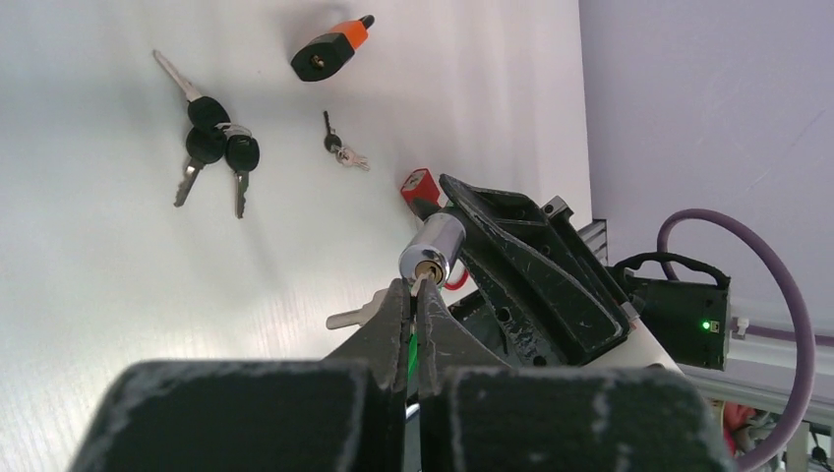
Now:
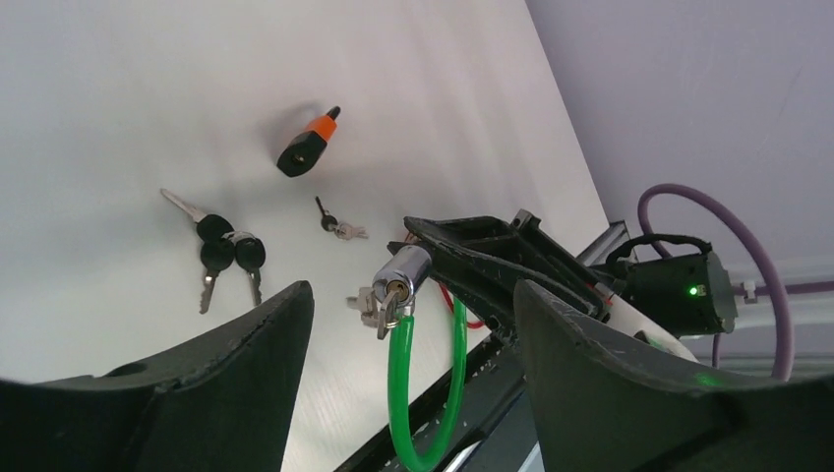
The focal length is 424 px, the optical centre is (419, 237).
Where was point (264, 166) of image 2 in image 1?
[276, 62]
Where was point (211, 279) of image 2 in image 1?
[194, 171]
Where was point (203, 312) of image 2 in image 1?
[177, 205]
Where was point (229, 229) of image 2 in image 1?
[225, 119]
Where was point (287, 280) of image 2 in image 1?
[276, 193]
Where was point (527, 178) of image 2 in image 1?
[533, 152]
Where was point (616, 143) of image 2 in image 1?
[622, 141]
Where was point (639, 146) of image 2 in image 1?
[644, 150]
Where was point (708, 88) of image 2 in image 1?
[728, 109]
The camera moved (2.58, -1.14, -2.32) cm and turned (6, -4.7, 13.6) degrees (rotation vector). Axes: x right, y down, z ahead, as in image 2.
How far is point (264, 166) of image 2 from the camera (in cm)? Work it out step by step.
Match in image 1: (276, 62)
Lens distortion: small
Corrected for the turn = (276, 62) rotated by (-6, 4.7, -13.6) degrees = (288, 147)
Parallax in x = 288 - 264 = 24 px
Pixels from centre = 288 - 419 = -131 px
Depth = (focal length · move right - pixels from centre · move ahead) / parallax = (424 · 2.58 - (-131) · (-2.32)) / 24 = (1093.92 - 303.92) / 24 = 790 / 24 = 32.9 cm
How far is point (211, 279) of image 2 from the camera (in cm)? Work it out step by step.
Match in image 1: (194, 171)
Lens distortion: small
Corrected for the turn = (194, 171) rotated by (-6, 4.7, -13.6) degrees = (234, 265)
Parallax in x = 234 - 211 = 23 px
Pixels from centre = 234 - 419 = -185 px
Depth = (focal length · move right - pixels from centre · move ahead) / parallax = (424 · 2.58 - (-185) · (-2.32)) / 23 = (1093.92 - 429.2) / 23 = 664.72 / 23 = 28.9 cm
